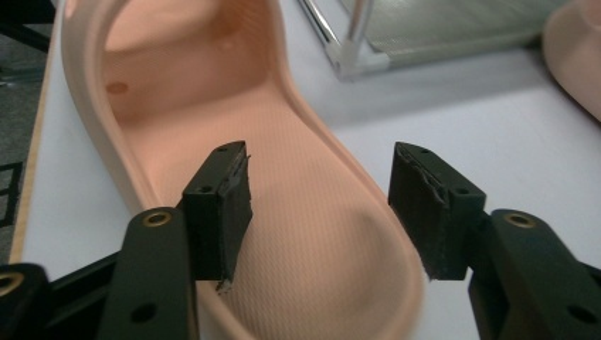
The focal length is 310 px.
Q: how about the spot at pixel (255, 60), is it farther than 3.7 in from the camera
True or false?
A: True
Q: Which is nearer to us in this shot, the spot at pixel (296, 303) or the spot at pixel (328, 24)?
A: The spot at pixel (296, 303)
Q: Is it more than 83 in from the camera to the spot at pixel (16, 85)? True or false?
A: False
